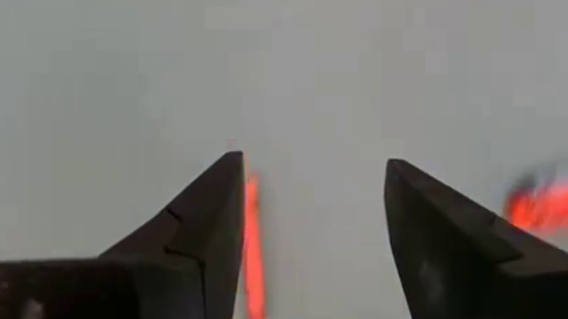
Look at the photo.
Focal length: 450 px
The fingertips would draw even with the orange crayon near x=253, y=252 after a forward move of 7.8 cm.
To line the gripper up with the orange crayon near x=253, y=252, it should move 2.4 cm to the left and 8.7 cm down.
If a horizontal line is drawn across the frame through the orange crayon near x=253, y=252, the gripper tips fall above it.
